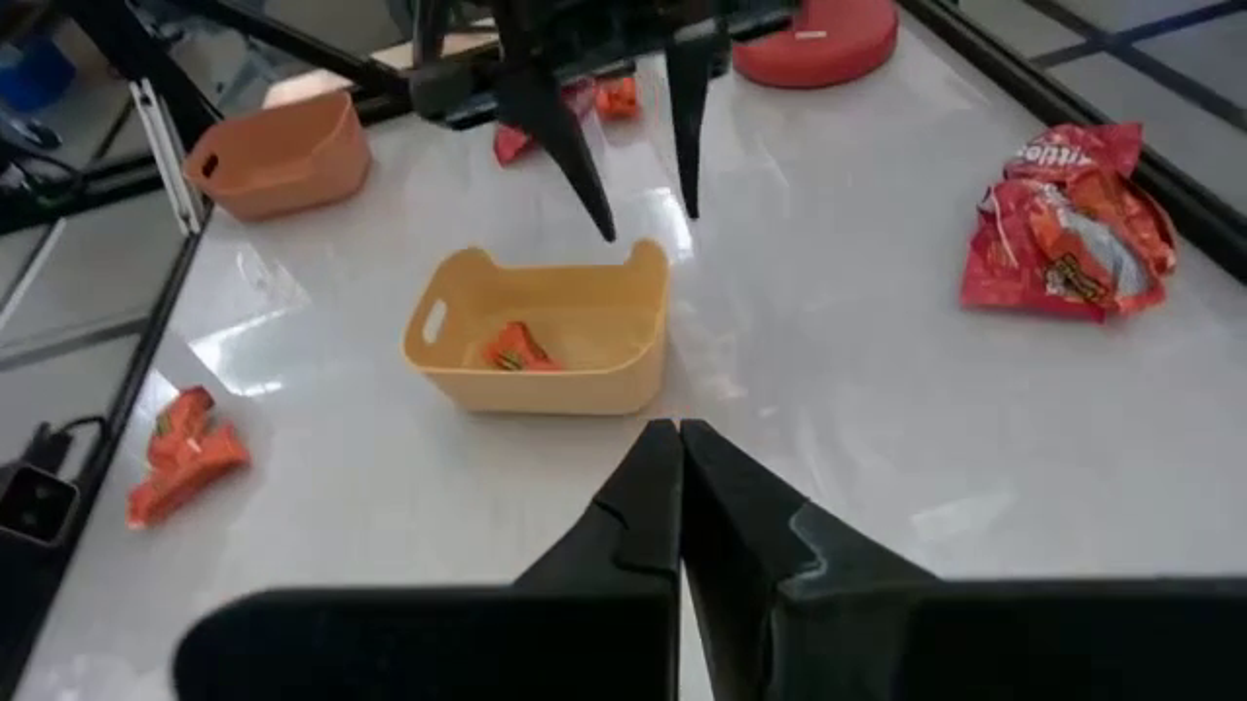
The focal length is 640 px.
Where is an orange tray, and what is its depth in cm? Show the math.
Position in the image: (258, 174)
Edge pixels: (194, 182), (364, 139)
Size in pixels = sqrt((364 - 194)^2 + (182 - 139)^2) = 175 px
Actual size: about 16.3 cm
Depth = focal length * actual size / size in pixels = 640 * 16.3 / 175 = 59.6 cm
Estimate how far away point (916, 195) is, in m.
0.445
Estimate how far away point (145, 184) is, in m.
0.685
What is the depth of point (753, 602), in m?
0.067
